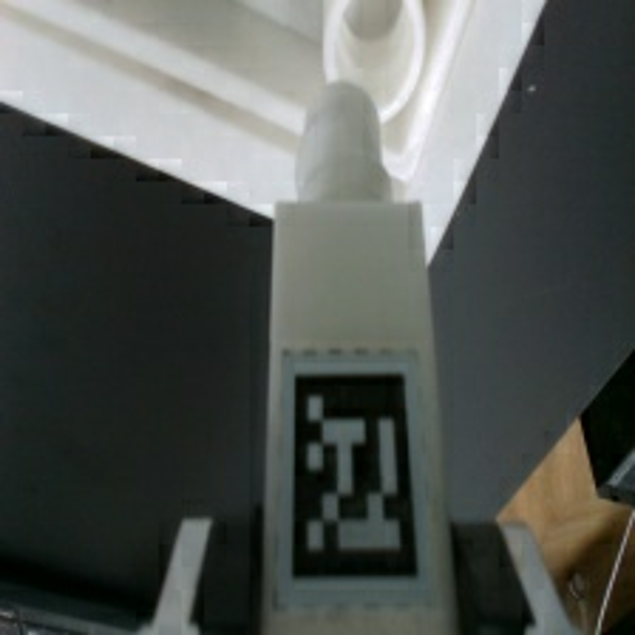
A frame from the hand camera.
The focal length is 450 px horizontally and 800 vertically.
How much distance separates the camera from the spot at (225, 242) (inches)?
8.6 inches
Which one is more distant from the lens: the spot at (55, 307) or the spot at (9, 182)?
the spot at (55, 307)
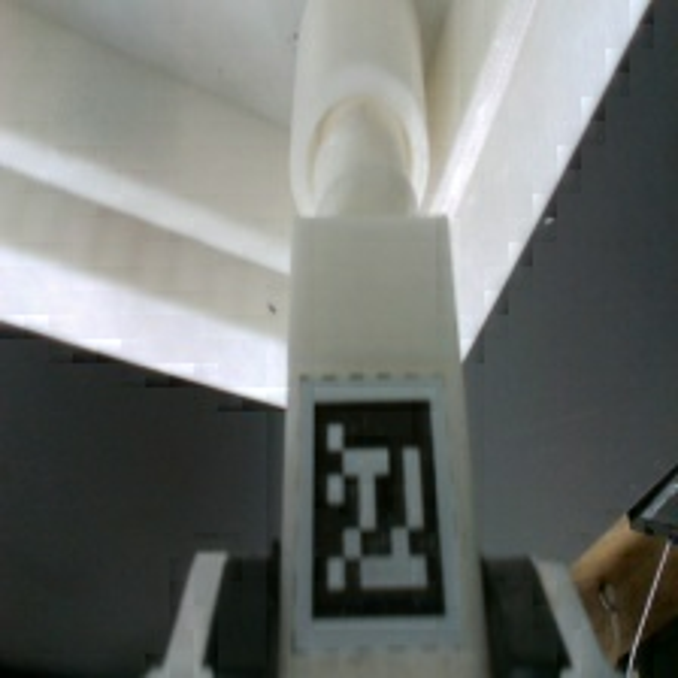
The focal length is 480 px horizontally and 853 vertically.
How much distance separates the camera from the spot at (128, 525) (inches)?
10.0 inches
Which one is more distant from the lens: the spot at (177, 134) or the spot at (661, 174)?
the spot at (661, 174)
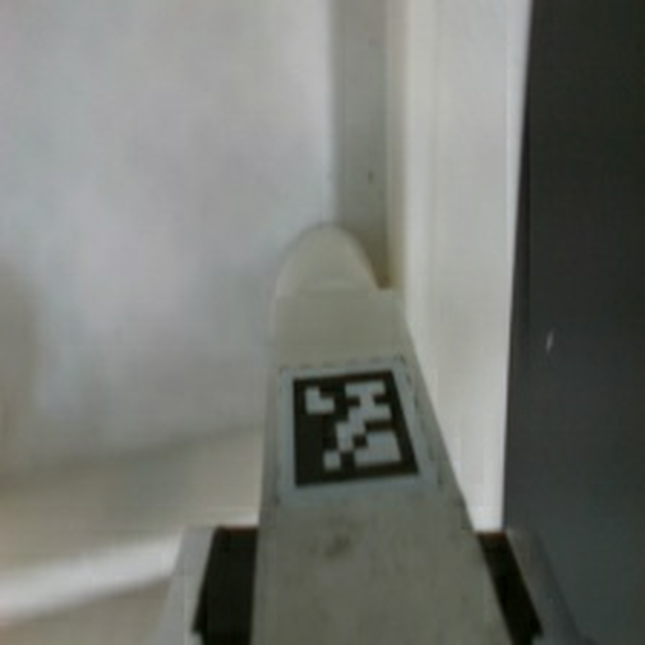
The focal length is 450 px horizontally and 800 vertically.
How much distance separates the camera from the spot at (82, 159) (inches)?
4.9 inches
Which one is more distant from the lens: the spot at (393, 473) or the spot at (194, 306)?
the spot at (194, 306)
